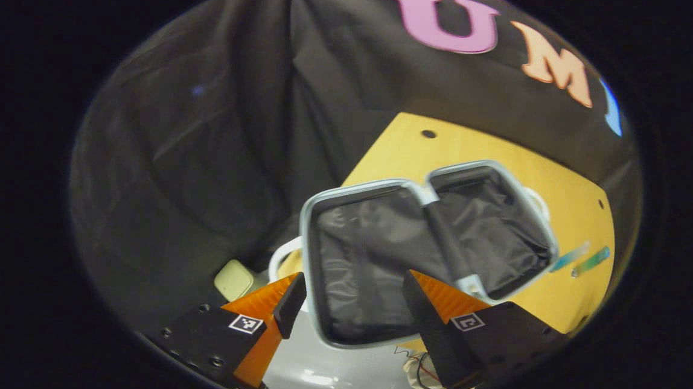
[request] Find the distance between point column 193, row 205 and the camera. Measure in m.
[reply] Around 0.460 metres.
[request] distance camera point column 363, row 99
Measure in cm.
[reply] Around 68.2 centimetres.
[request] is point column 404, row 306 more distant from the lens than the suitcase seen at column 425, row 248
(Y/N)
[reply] N.
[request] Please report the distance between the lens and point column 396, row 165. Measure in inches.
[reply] Around 19.0 inches.
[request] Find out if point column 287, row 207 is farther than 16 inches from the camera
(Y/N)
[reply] Y.
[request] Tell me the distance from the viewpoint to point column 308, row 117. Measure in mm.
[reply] Around 770 millimetres.
